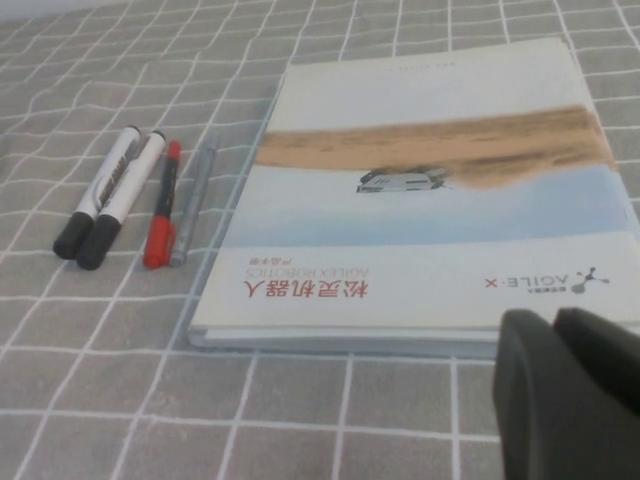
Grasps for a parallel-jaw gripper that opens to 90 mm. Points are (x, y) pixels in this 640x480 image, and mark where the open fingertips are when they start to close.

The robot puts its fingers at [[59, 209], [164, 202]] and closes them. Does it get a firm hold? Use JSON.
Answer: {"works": true}

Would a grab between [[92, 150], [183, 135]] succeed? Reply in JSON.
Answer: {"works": false, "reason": "off_balance"}

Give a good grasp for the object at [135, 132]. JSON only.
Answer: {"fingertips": [[80, 193], [156, 189]]}

